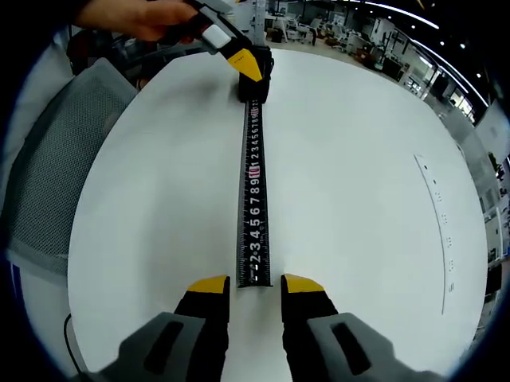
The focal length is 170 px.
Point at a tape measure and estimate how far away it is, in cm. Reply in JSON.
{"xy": [253, 267], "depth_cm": 11.9}
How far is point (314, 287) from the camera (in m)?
0.077
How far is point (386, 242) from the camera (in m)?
0.143
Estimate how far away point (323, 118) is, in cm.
21.9
